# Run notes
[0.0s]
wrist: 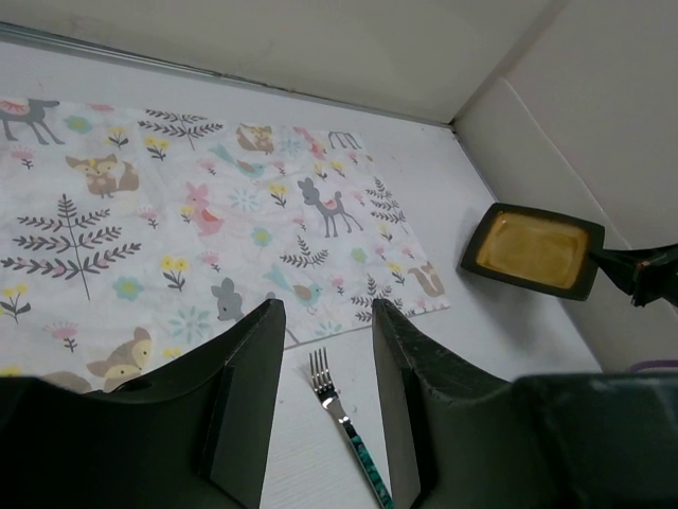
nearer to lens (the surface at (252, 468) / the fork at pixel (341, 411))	The surface at (252, 468)
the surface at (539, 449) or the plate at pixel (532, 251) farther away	The plate at pixel (532, 251)
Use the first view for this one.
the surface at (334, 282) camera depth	53.6 centimetres
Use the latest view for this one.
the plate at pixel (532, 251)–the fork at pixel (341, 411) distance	42.6 centimetres
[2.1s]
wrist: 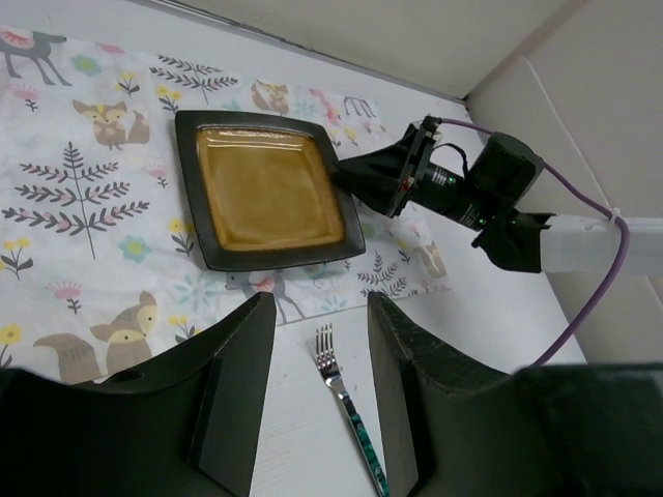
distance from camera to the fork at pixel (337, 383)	43.1 centimetres
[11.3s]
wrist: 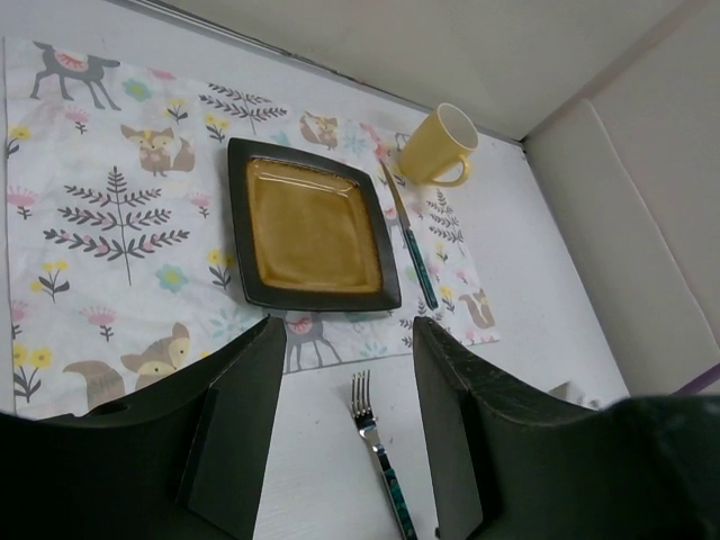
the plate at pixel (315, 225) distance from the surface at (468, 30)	44.2 centimetres
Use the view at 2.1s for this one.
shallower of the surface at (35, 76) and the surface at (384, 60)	The surface at (35, 76)
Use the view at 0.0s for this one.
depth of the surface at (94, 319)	36.6 centimetres
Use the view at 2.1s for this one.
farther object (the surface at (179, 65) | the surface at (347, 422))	The surface at (179, 65)
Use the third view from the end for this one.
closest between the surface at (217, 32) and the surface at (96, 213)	The surface at (96, 213)
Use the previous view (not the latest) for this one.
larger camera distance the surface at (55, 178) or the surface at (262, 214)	The surface at (262, 214)
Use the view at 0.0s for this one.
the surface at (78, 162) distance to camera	43.7 centimetres
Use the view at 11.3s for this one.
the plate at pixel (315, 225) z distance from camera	50.8 centimetres
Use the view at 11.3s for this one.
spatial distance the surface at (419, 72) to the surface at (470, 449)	77.7 centimetres
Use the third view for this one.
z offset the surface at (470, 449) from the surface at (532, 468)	2.0 centimetres
